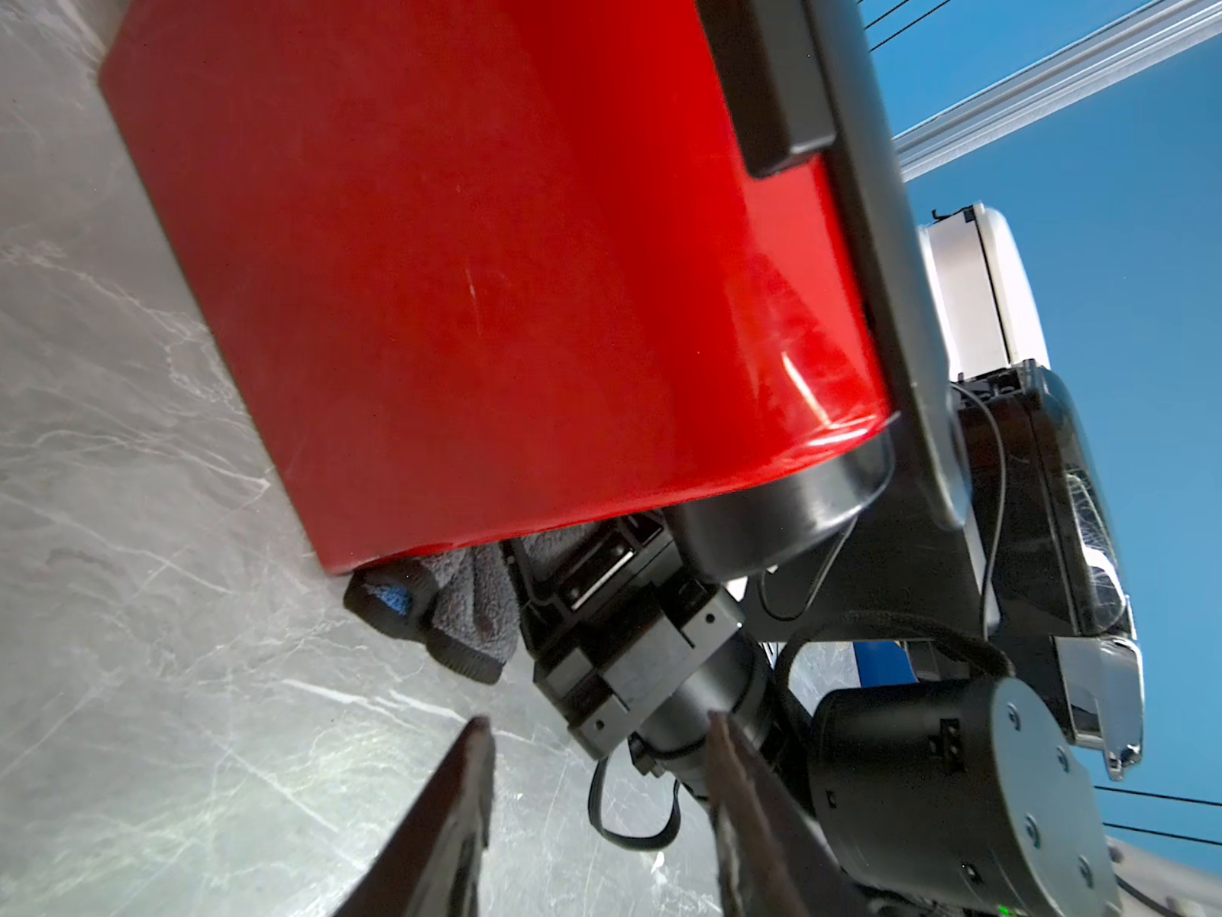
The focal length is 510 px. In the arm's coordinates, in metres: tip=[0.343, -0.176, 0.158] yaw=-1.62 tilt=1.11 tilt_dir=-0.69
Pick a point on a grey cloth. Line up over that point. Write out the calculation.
Grey cloth: at (462, 608)
Going straight down, the gripper lands at: (293, 695)
Offset right in the image ≈ 0.028 m
Offset up in the image ≈ 0.026 m
Image right, in the arm's axes = (cos(yaw), sin(yaw)) = (cos(-1.62), sin(-1.62)) = (-0.049, -0.999)
Image up, in the arm's axes = (-sin(yaw), cos(yaw)) = (0.999, -0.049)
Move = offset right × image right + offset up × image up = 0.028 × (-0.049, -0.999) + 0.026 × (0.999, -0.049) = (0.025, -0.029) m
Goal = tip + move = (0.343, -0.176) + (0.025, -0.029) = (0.368, -0.205) m
Length of the move = √(0.025² + (-0.029)²) = 0.038 m
Lined up already (within 0.02 m)? 0.038 ≥ 0.02, so no
